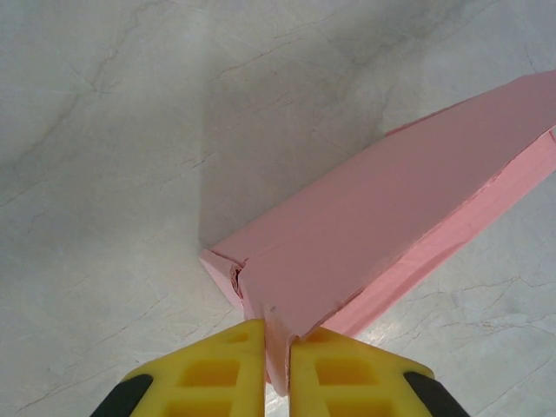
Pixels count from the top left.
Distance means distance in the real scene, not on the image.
The distance separating point (208, 226) and point (443, 175) is roughly 14.3 cm.
Point (97, 16) lies at roughly 20.0 cm from the camera.
The z-distance from the camera to point (321, 148) is 23.0 cm.
Point (97, 16) and point (371, 89) are 18.3 cm apart.
Point (443, 175) sits 9.2 cm from the camera.
Of point (208, 226) and point (371, 89), nearest the camera position is point (208, 226).
Looking through the camera, point (50, 236) is about 18.2 cm away.
